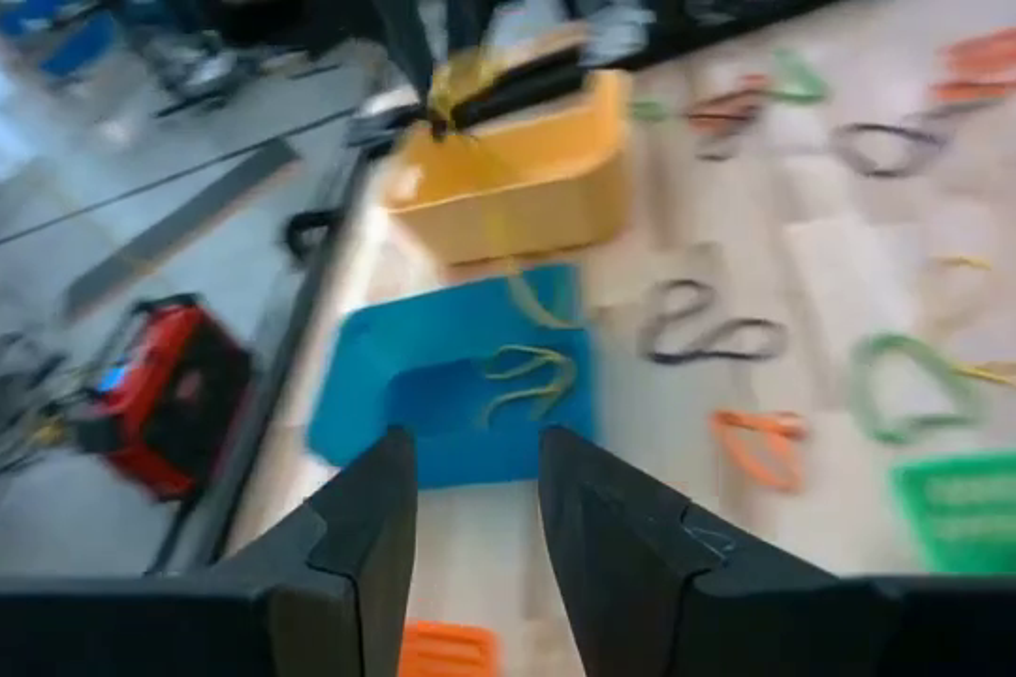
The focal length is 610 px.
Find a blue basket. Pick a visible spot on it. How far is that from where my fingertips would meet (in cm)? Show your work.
Where the fingertips would meet: pixel (479, 451), depth ≈ 11.0 cm
Blue basket: pixel (407, 382), depth ≈ 48.1 cm
Ahead = object depth - fingertip depth = 48.1 - 11.0 = 37.1 cm
Right of the fingertips ≈ -2.3 cm
Down from the fingertips ≈ 1.1 cm
Distance = sqrt(ahead^2 + right^2 + down^2) = sqrt(37.1^2 + (-2.3)^2 + 1.1^2) = 37.2 cm
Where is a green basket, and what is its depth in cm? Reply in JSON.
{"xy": [958, 491], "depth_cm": 24.1}
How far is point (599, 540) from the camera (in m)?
0.077
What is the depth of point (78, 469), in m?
2.182
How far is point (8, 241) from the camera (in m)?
4.347
